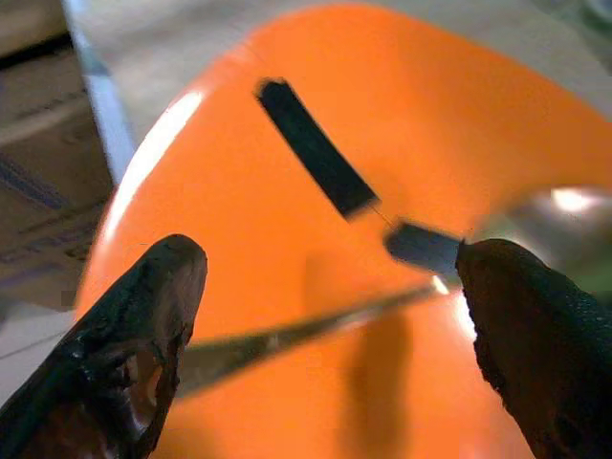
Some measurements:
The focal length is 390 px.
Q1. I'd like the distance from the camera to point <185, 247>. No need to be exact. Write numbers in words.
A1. Nine centimetres

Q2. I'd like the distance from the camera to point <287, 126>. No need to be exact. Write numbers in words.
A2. Sixteen centimetres

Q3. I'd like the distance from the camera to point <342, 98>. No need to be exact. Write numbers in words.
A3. Sixteen centimetres

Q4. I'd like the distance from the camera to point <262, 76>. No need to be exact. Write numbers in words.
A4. Seventeen centimetres

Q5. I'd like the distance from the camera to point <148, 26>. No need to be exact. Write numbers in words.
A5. Nineteen centimetres

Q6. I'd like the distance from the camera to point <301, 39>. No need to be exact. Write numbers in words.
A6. Seventeen centimetres

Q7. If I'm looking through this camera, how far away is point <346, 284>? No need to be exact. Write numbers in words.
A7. Thirteen centimetres

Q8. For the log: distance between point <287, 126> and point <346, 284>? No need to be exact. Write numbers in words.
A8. Seven centimetres

